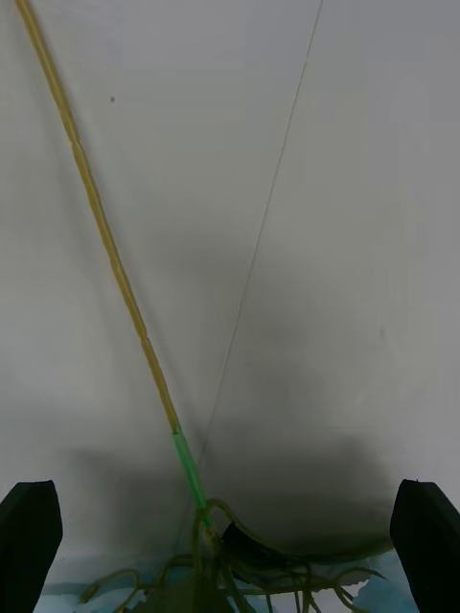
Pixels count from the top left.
<question>What's the range from the camera to the spot at column 446, row 500? A rough figure will do. Say it as you would aloud.</question>
<answer>Three inches.</answer>
<question>At what distance from the camera does the long straw-coloured stem located at column 110, row 250 appear? A rough figure will do. Say it as you would aloud.</question>
<answer>Four inches.</answer>
<question>Check which of the spot at column 244, row 547 and the table located at column 336, row 192 is farther from the camera.</question>
<answer>The spot at column 244, row 547.</answer>
<question>Say which is more distant from the camera: the spot at column 138, row 377 or the spot at column 179, row 520.</question>
<answer>The spot at column 179, row 520.</answer>
<question>Estimate the distance between the camera and the spot at column 46, row 37. A rough figure will do. Say it as you would aloud.</question>
<answer>Three inches.</answer>
<question>What's the spatial distance between the table located at column 336, row 192 and the long straw-coloured stem located at column 110, row 250? A rough figure will do. Say it as you would aloud.</question>
<answer>Three inches.</answer>
<question>Tell me the distance from the viewpoint to the spot at column 440, row 383. A rough figure will do. Say it as you would aloud.</question>
<answer>Six inches.</answer>
<question>In this picture, how far from the camera is the spot at column 55, row 434? A rough figure will do. Say it as you would aloud.</question>
<answer>Five inches.</answer>
